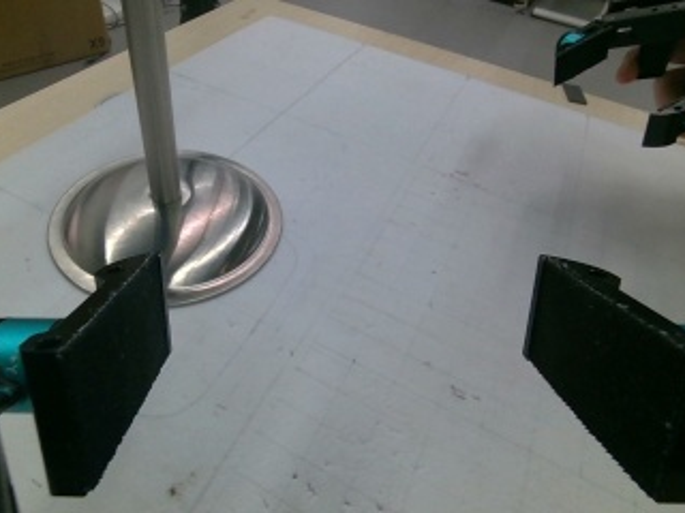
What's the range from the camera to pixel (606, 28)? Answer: Approx. 31.2 centimetres.
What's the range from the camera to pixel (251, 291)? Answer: Approx. 27.1 centimetres.
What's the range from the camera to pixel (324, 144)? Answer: Approx. 39.2 centimetres.
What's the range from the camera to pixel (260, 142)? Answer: Approx. 37.8 centimetres.
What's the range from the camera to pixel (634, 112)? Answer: Approx. 56.0 centimetres.
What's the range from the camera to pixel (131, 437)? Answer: Approx. 20.1 centimetres.
